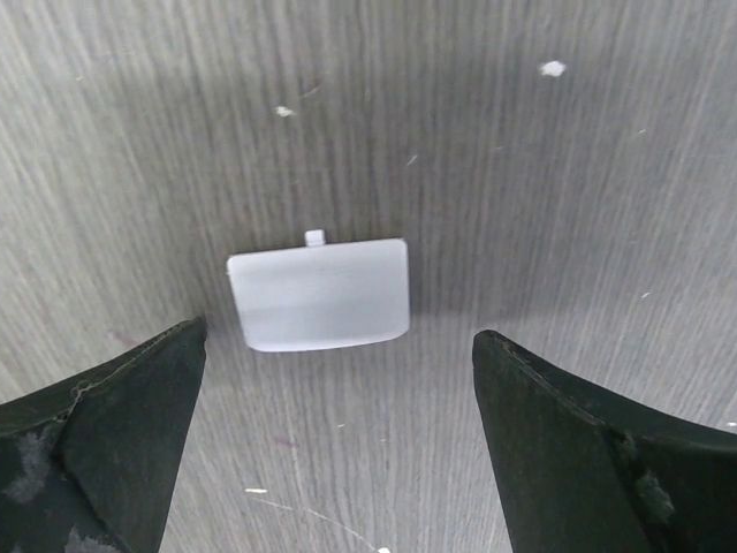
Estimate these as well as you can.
### How far should I advance the hand so its fingertips are level with the small white battery cover at column 319, row 294?
0.7 centimetres.

### L/R offset to the small white battery cover at column 319, row 294 from the tips?
0.5 centimetres left.

